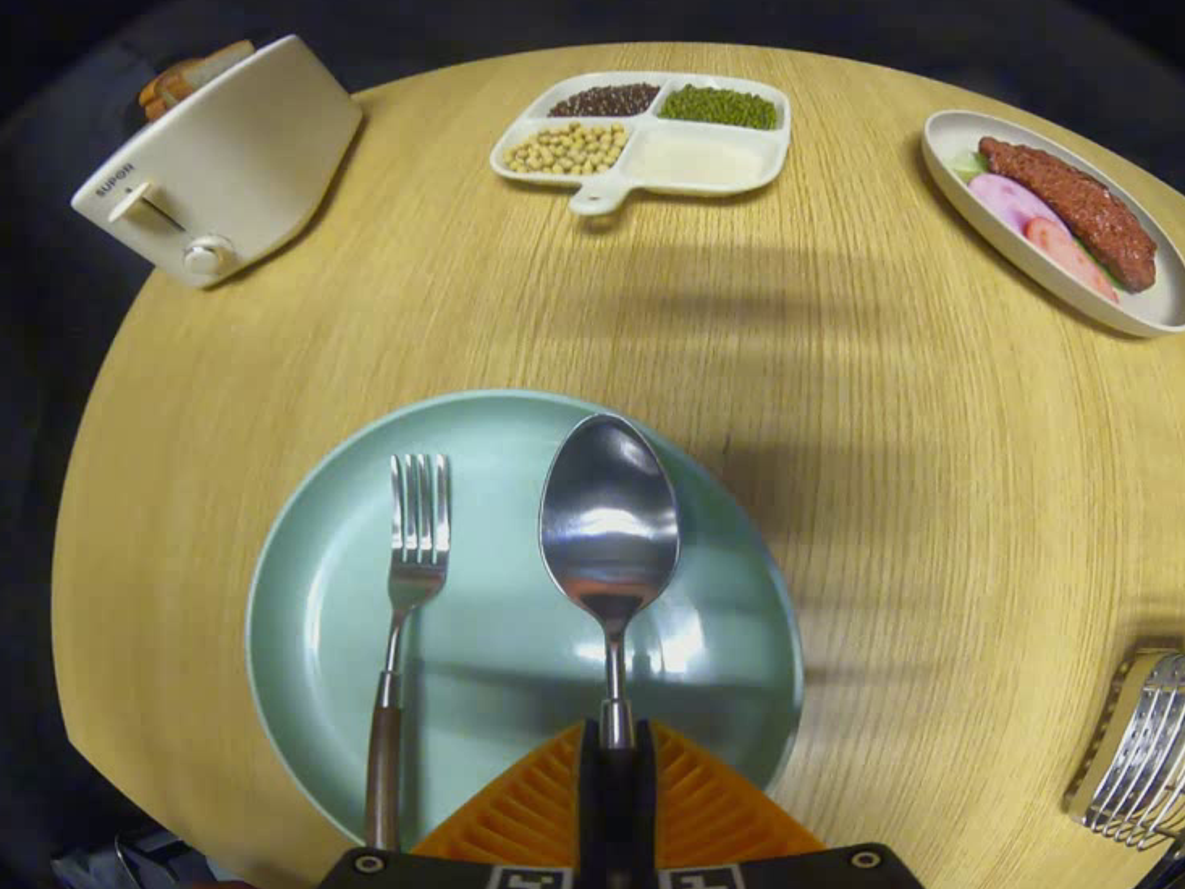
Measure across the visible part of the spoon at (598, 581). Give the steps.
True span ≈ 3.3 cm
Edges: (555, 581), (668, 581)
Span in pixels = 668 − 555 = 113 px
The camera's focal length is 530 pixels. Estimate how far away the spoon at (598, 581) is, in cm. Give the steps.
Depth = focal length × true span ÷ span in pixels = 530 × 3.3 ÷ 113 = 15.5 cm
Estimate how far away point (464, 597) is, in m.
0.187
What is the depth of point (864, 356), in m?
0.194
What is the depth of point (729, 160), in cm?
21.4
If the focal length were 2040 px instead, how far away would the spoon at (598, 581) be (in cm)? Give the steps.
Depth = focal length × true span ÷ span in pixels = 2040 × 3.3 ÷ 113 = 59.6 cm
